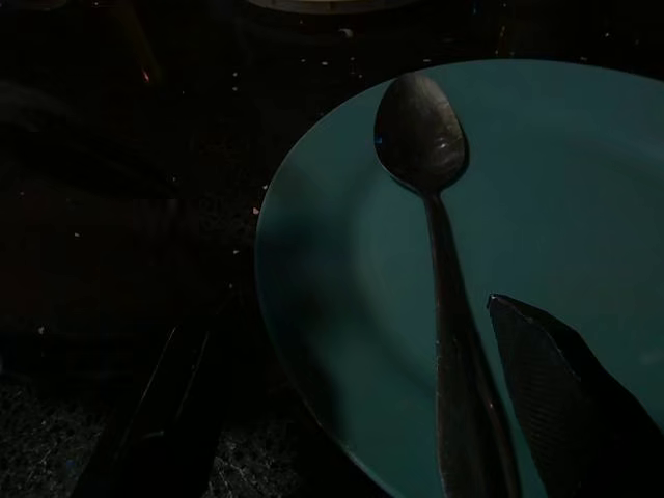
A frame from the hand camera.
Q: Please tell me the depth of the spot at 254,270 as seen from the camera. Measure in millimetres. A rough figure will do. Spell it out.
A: one hundred fifty-two millimetres
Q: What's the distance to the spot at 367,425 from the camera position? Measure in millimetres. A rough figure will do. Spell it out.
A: one hundred seven millimetres
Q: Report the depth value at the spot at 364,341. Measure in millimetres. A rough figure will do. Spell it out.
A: one hundred twenty-four millimetres
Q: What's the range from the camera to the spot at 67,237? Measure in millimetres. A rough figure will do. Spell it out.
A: one hundred seventy-four millimetres
